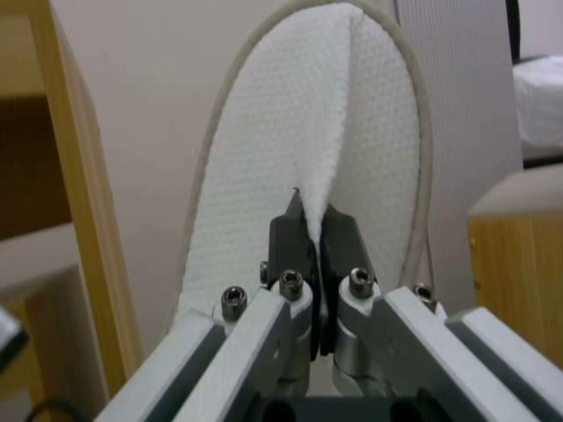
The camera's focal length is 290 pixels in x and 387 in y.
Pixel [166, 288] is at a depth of 107 centimeters.
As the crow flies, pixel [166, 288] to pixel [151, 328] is 12 centimeters.
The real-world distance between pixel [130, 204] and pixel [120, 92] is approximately 30 centimeters.
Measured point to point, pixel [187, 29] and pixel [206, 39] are 8 centimeters apart.
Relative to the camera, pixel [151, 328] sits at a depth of 105 centimeters.
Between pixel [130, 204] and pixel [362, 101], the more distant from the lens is pixel [130, 204].
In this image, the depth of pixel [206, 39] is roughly 112 centimeters.
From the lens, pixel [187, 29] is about 109 centimeters away.
